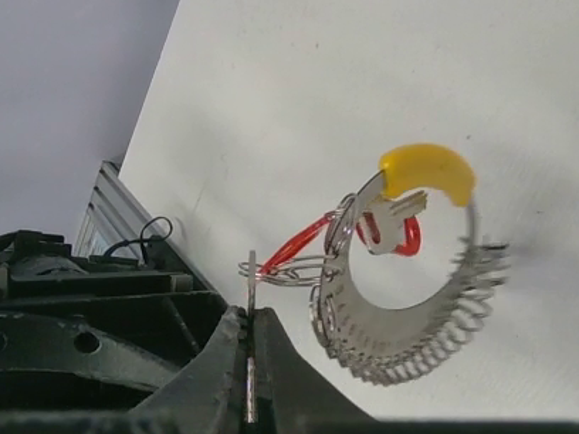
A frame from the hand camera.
farther item, the surface at x=371, y=65 vs the surface at x=469, y=331: The surface at x=371, y=65
deeper object, the surface at x=325, y=74 vs the surface at x=466, y=342: The surface at x=325, y=74
the surface at x=182, y=73 depth estimate: 71.4 cm
the surface at x=341, y=155 distance from viewpoint: 50.0 cm
lens-to-surface at x=138, y=125 distance: 78.4 cm
